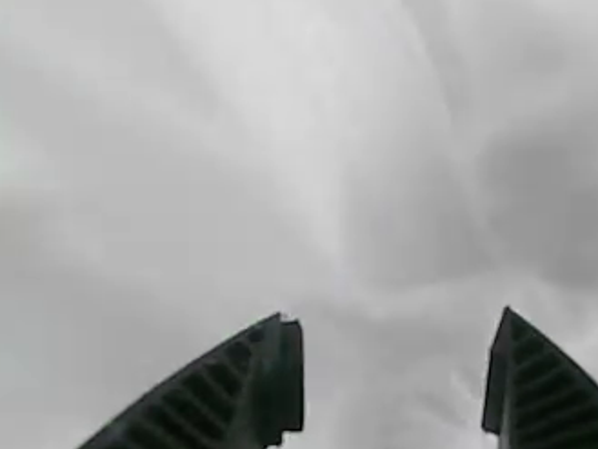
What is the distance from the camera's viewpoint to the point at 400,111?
0.134 m

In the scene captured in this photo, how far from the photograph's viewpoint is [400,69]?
130mm

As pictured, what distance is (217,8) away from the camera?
12.7 cm

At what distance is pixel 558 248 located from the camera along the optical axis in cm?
14.6

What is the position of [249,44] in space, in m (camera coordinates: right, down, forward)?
(-0.008, -0.028, 0.130)

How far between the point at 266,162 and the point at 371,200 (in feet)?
0.064

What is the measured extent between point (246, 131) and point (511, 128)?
0.044 meters

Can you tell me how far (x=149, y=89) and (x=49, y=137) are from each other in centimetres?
2.1

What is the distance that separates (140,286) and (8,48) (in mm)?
52

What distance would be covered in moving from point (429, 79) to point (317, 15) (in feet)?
0.067

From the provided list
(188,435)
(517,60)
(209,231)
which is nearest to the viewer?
(188,435)

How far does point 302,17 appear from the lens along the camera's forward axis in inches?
5.01

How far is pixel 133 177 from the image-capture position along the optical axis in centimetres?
14.7

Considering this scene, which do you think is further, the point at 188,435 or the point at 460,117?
the point at 460,117

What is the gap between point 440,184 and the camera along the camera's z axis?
0.464 ft

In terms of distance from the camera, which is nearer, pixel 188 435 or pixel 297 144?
pixel 188 435

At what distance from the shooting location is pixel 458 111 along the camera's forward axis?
133 mm

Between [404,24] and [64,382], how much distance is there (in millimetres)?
107

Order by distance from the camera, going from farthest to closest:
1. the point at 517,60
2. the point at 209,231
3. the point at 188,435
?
the point at 209,231, the point at 517,60, the point at 188,435

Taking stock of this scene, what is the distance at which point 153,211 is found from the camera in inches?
5.98

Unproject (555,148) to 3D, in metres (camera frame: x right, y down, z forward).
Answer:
(0.042, -0.013, 0.134)

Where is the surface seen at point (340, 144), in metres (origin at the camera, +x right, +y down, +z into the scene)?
(0.007, -0.013, 0.139)

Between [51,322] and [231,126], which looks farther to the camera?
[51,322]
